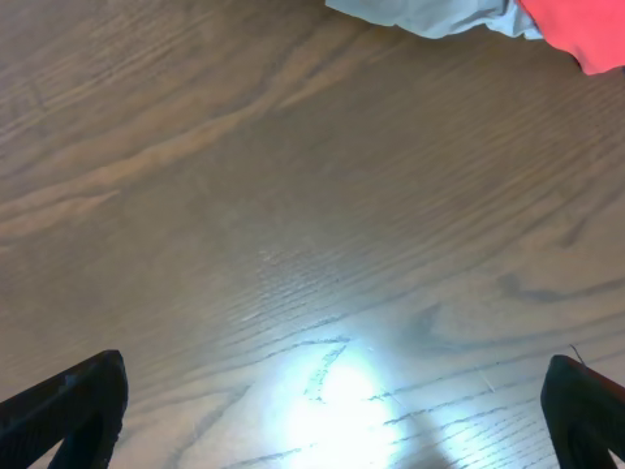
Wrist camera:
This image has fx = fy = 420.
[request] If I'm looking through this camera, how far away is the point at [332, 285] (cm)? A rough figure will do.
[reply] 32 centimetres.
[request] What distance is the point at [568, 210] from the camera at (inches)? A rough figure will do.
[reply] 11 inches.
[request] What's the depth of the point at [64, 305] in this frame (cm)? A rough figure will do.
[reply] 36 centimetres.
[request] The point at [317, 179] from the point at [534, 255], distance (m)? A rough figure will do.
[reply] 0.17 metres.
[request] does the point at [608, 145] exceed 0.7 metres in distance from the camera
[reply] No.
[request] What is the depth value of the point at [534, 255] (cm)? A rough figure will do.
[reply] 30 centimetres.
